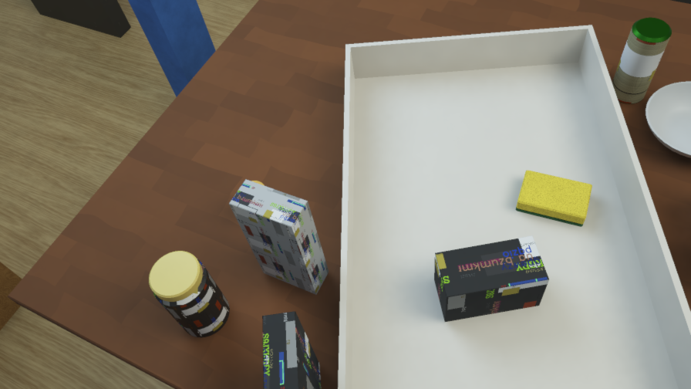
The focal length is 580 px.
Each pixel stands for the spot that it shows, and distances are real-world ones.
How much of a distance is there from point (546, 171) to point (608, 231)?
0.410ft

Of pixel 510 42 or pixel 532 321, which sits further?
pixel 510 42

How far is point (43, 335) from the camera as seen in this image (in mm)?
1764

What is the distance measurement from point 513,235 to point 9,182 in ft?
6.490

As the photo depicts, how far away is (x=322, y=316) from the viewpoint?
785 mm

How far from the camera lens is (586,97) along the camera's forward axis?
3.100ft

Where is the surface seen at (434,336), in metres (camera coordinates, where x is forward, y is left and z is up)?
(0.748, -0.115, -0.182)

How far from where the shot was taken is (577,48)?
0.966 m

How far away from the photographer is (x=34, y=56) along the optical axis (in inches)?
99.97

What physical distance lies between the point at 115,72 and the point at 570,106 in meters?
2.019

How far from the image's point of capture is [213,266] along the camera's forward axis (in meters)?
0.848

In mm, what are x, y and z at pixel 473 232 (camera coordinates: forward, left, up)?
(827, -182, -54)

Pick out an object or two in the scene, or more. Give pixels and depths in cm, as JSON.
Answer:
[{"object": "box", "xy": [490, 279], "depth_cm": 70.1}, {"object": "jar", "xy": [189, 293], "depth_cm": 69.1}, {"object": "can", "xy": [640, 59], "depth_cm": 85.2}, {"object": "sponge", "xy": [554, 197], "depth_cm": 81.6}]

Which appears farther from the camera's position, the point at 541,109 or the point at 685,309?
the point at 541,109

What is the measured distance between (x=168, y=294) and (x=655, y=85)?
2.680ft

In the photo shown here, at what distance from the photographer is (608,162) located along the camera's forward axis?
2.850ft

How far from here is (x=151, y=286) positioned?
69.3 centimetres
